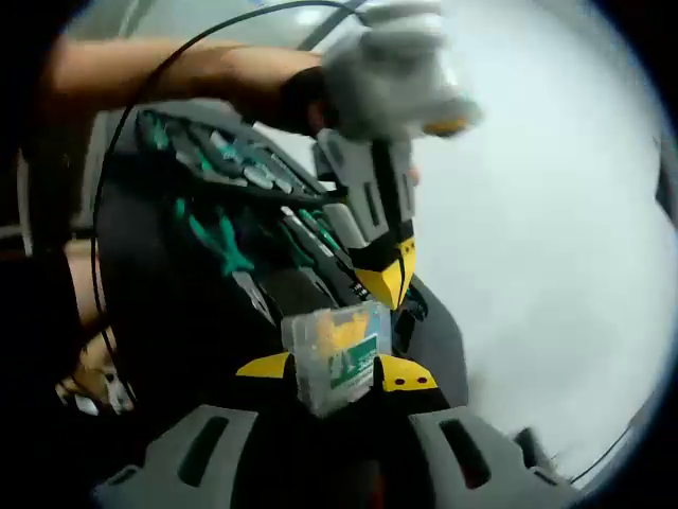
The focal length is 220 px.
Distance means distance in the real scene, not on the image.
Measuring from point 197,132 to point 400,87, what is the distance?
397mm

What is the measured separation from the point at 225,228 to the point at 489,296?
28.02 inches

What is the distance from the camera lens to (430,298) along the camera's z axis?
561 mm

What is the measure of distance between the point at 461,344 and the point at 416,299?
0.880 feet

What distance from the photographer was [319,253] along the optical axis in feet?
0.912

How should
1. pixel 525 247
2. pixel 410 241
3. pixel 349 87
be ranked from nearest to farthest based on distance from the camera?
pixel 349 87 → pixel 410 241 → pixel 525 247

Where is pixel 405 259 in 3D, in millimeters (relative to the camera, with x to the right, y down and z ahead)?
(50, 4, 157)

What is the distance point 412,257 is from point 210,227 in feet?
0.558

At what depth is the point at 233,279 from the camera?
153 mm

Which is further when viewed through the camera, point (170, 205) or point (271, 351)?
point (170, 205)

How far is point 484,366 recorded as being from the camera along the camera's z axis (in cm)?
57.9

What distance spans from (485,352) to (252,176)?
82.2 centimetres

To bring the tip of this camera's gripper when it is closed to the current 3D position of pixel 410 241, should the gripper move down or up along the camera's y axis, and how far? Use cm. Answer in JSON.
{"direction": "up", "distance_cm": 6.4}

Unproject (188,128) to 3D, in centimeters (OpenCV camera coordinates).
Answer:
(-26.8, -22.4, 29.1)

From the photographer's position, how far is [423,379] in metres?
0.079

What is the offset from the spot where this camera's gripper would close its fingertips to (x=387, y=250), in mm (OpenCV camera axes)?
(21, -57, 14)

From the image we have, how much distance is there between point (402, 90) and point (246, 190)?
0.802ft

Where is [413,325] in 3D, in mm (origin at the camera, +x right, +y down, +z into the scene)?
(107, 100, 289)

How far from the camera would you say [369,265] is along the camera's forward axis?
0.140m

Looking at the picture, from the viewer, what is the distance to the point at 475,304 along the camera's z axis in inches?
23.44

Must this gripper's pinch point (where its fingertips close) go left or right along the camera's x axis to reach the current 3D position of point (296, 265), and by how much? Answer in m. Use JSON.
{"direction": "left", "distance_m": 0.053}

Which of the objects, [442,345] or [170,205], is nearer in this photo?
[170,205]

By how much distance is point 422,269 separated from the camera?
2.198 ft

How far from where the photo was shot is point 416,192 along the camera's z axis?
0.652m

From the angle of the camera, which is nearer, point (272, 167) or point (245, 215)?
point (245, 215)

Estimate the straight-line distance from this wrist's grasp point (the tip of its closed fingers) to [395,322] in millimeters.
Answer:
156

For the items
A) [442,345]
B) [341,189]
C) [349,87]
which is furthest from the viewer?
[442,345]
